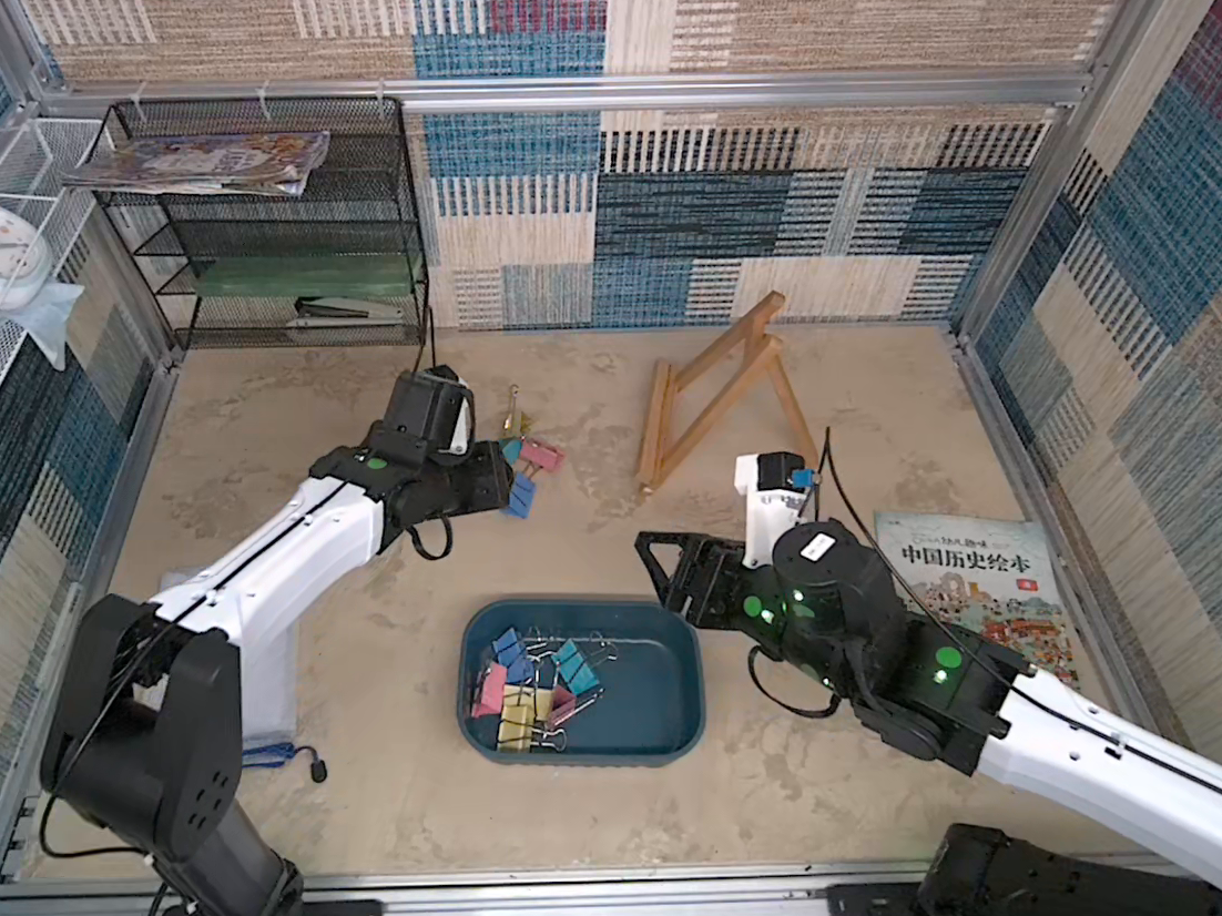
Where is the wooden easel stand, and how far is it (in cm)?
(654, 459), 102.6 cm
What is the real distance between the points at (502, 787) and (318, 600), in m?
0.381
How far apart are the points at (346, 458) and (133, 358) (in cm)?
69.1
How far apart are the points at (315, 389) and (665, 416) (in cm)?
48.1
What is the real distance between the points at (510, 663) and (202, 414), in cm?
56.2
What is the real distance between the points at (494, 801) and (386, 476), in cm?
39.5
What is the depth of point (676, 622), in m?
0.877
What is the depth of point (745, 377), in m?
0.909
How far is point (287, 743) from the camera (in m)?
0.856
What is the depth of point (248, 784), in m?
0.846
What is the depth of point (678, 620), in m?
0.878
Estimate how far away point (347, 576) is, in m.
0.611
